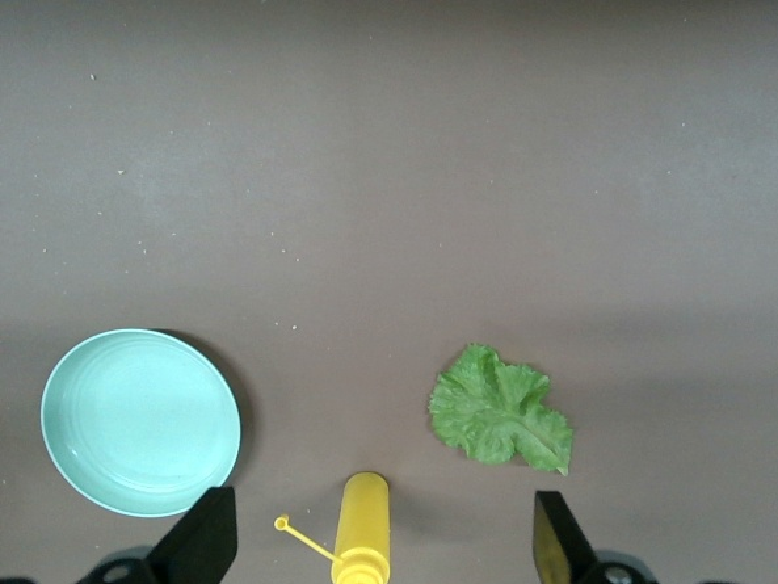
Q1. True or false: from the camera, it is false that the yellow squeeze bottle seen at (360, 558) is left of the leaf seen at (488, 412)?
A1. False.

Q2. To push the leaf seen at (488, 412) closer to the yellow squeeze bottle seen at (360, 558), which way in the camera image should the gripper shove it, right or left?
A2. Left.

Q3. In a top-to-bottom list of what's in the photo, would the leaf seen at (488, 412) be placed after the yellow squeeze bottle seen at (360, 558)?
A3. No.

